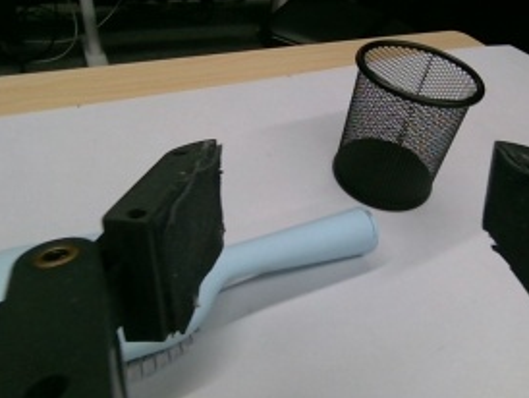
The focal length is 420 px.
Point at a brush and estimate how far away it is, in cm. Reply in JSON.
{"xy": [306, 244], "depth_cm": 24.6}
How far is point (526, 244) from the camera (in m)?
0.09
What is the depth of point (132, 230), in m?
0.07
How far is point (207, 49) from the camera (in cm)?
177.0
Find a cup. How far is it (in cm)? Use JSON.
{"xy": [408, 120], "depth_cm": 26.8}
